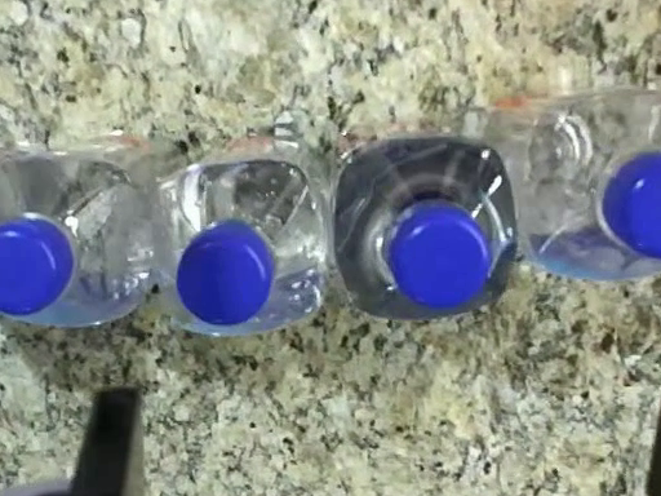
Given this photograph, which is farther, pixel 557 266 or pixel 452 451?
pixel 452 451

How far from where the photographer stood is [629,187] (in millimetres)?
291

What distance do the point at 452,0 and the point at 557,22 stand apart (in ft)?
0.158

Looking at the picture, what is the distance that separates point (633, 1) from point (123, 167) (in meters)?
0.250

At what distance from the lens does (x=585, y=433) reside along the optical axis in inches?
19.32

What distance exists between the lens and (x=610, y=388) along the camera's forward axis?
0.487m

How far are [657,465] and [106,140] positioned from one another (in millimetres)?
353

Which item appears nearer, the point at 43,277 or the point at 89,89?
the point at 43,277

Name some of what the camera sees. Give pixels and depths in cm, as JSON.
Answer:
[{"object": "tabletop", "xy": [235, 12], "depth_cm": 45.4}]

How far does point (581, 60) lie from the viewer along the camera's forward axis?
0.458m

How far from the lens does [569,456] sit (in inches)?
19.42

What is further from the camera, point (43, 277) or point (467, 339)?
point (467, 339)

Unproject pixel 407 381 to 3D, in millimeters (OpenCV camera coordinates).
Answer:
(39, 69, 486)

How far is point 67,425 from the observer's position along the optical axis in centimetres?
49.2

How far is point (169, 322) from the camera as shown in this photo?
1.578 feet

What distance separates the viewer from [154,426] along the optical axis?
1.612 ft

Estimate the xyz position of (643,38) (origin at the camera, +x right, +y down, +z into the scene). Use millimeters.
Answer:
(140, -93, 457)

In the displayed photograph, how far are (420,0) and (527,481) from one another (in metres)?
0.246
